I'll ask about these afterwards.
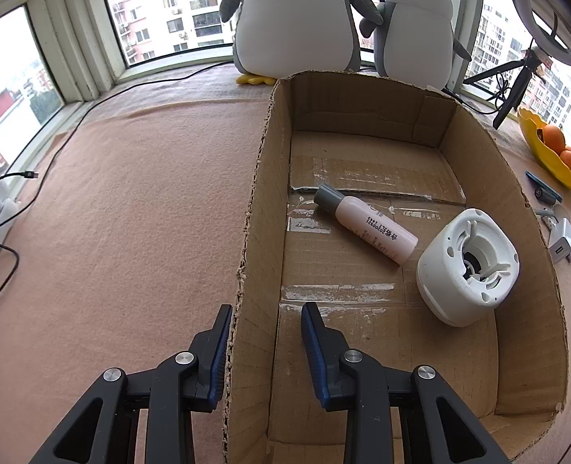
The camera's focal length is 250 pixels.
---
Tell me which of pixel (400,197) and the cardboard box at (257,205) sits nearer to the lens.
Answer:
cardboard box at (257,205)
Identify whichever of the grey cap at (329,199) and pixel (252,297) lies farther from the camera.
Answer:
grey cap at (329,199)
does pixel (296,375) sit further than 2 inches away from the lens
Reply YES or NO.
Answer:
YES
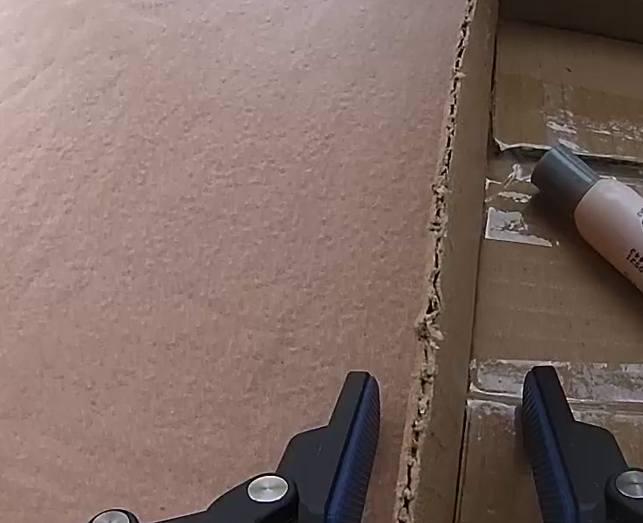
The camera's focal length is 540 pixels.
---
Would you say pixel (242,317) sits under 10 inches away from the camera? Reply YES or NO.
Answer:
YES
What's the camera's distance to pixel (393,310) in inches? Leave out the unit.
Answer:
5.7
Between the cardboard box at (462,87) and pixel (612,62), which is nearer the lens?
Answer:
cardboard box at (462,87)
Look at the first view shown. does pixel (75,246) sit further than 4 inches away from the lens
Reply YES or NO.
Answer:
YES
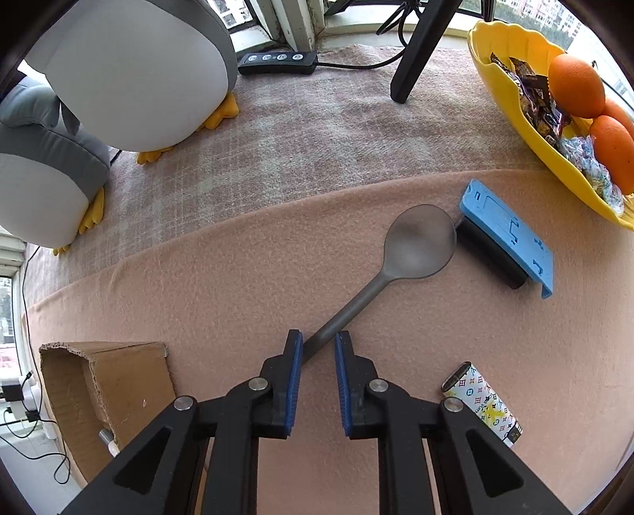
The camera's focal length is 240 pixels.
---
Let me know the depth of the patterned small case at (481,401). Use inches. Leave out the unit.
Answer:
4.0
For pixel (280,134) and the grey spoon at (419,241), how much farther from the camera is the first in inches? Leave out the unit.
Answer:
0.9
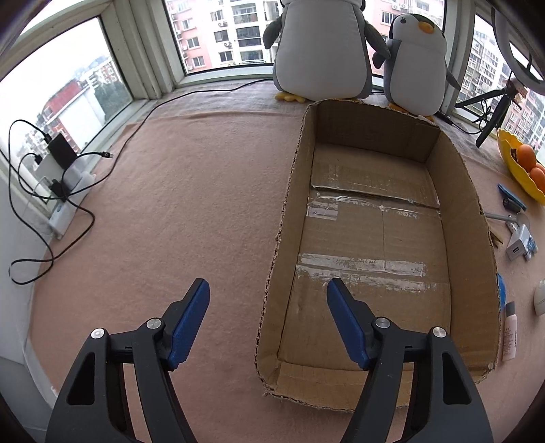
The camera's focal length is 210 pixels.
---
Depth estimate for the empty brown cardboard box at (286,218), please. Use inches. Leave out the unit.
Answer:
5.1
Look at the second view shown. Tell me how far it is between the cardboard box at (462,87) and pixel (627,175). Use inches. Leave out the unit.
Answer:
3.2
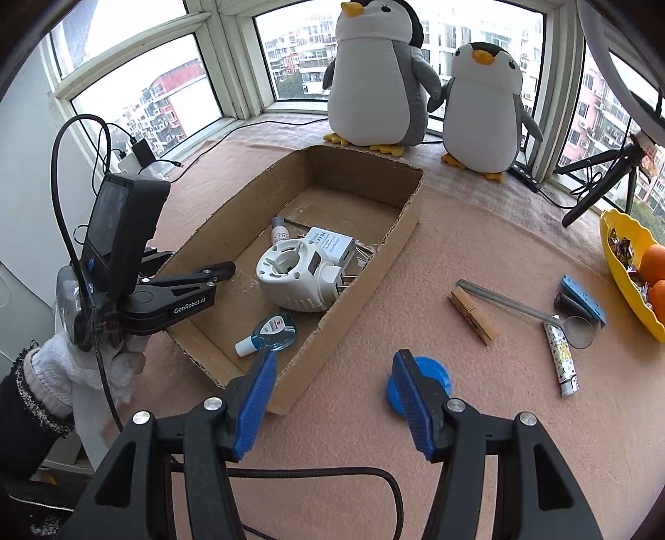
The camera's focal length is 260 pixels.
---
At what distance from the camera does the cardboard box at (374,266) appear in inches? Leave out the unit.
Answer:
7.5
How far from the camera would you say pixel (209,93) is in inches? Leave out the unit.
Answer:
19.5
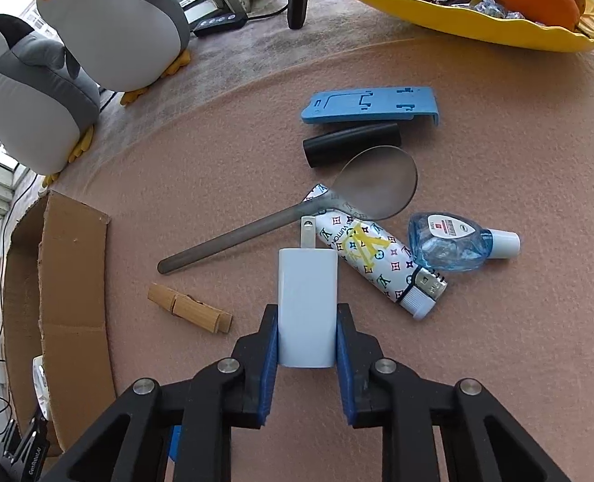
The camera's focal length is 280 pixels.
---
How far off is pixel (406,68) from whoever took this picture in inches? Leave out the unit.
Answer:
6.1
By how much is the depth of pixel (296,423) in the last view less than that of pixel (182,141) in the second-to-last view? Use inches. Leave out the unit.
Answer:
15.6
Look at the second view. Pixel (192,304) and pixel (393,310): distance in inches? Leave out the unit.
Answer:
2.3
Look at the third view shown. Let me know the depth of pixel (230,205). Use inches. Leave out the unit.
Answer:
5.8
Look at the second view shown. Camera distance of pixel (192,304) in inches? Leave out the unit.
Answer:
6.1
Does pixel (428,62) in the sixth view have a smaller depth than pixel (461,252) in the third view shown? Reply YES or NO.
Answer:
NO
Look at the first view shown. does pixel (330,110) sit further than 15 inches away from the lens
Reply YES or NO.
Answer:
NO
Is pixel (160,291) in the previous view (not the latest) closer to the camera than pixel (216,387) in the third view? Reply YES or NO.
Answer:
NO
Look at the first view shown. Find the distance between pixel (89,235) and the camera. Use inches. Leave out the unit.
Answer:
6.4
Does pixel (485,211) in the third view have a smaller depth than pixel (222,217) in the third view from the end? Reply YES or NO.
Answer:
YES
